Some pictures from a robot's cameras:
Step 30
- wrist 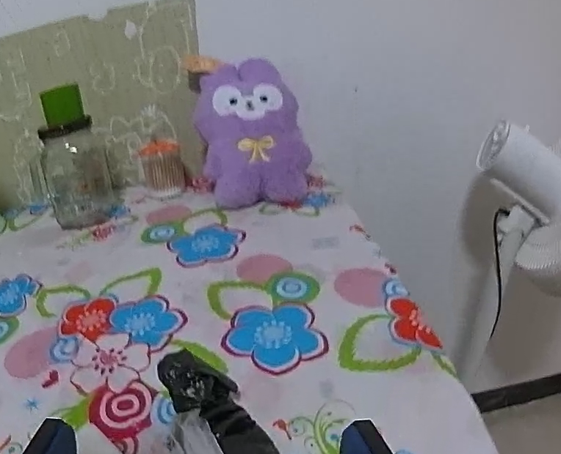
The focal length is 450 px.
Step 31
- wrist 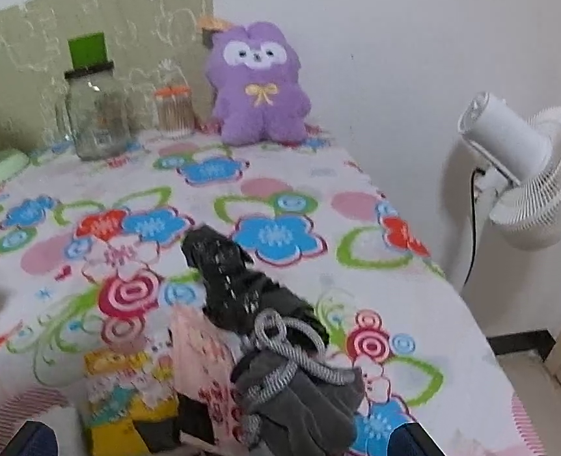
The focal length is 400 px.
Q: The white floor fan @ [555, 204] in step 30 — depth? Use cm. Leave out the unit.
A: 59
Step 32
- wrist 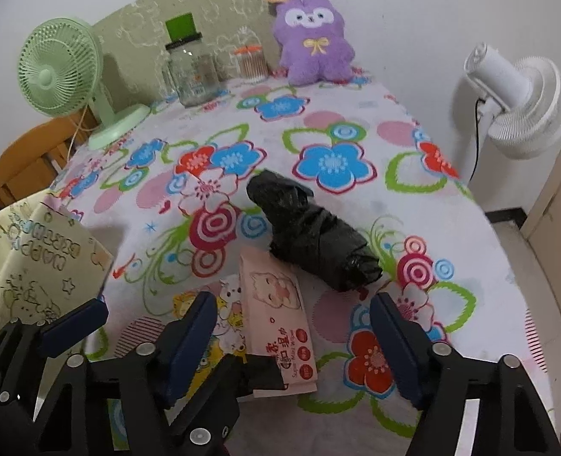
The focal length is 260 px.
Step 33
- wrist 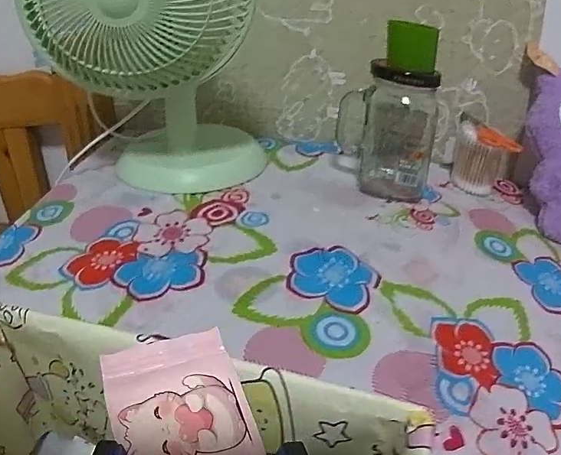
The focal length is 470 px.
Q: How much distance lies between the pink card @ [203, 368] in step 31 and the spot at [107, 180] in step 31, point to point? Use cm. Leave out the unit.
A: 35
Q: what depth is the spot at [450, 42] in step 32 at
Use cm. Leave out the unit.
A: 42
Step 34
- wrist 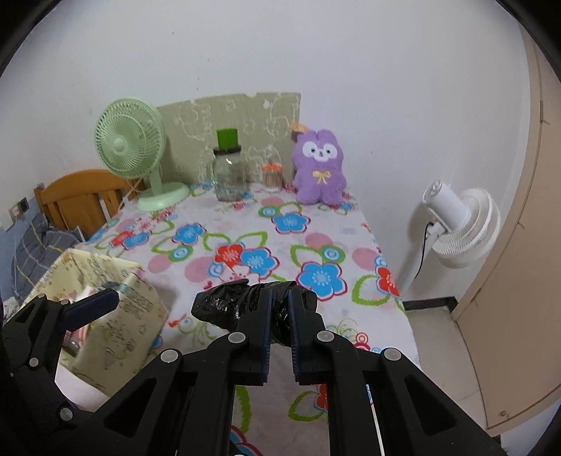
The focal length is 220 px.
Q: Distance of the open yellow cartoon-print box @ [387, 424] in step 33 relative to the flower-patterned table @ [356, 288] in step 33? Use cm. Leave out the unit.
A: 21
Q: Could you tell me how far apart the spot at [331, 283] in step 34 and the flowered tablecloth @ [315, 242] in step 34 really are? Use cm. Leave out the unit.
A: 11
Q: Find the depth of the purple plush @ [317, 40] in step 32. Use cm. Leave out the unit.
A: 37
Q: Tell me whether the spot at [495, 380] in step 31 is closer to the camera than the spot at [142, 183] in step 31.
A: yes
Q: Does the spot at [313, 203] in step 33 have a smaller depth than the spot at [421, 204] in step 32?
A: no
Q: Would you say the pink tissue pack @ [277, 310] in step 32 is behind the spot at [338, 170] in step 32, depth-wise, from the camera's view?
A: no
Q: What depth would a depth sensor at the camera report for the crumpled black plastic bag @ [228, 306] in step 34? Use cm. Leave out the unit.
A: 14
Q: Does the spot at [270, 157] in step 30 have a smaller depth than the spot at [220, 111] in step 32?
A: no
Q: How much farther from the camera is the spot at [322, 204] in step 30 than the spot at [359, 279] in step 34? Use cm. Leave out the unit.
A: 24
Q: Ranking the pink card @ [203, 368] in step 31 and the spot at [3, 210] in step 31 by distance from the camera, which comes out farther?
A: spot at [3, 210] in step 31
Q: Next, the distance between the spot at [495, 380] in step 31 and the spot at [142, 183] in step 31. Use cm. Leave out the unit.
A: 40
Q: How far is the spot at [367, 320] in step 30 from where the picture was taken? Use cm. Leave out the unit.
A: 35
